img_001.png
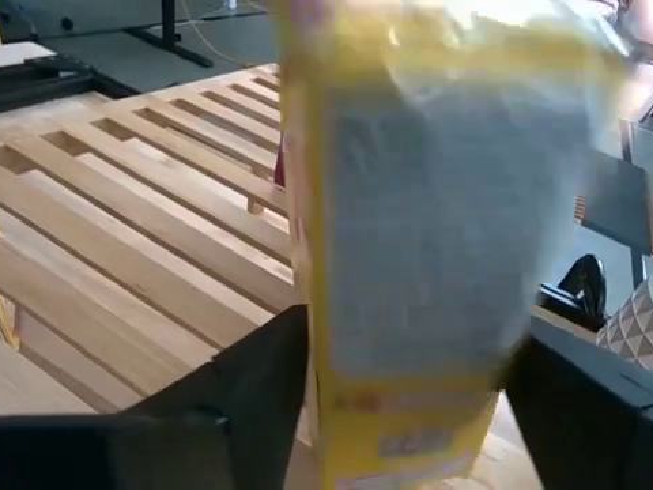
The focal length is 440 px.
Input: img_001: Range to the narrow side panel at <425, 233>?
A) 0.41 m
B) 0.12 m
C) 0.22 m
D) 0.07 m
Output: D)
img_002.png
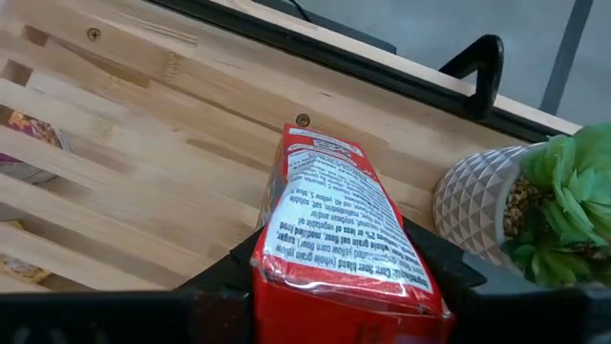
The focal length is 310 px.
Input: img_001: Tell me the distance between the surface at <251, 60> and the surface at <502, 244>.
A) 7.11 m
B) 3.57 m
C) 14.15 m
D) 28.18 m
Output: B)
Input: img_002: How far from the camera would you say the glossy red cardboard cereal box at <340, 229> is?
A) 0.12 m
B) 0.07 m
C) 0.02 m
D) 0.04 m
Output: B)
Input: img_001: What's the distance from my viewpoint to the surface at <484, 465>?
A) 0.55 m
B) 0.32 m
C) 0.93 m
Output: B)
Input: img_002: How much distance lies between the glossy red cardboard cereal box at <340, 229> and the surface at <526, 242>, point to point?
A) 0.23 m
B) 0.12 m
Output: A)
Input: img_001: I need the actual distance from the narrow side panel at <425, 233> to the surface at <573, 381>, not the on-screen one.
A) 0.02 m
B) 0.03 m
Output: B)
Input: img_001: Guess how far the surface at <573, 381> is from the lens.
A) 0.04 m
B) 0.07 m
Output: B)
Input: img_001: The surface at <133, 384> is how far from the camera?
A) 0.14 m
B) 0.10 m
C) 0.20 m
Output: A)
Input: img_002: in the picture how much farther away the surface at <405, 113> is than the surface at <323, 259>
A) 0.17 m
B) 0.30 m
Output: B)
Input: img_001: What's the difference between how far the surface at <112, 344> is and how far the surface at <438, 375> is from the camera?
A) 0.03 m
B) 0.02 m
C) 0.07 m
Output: C)
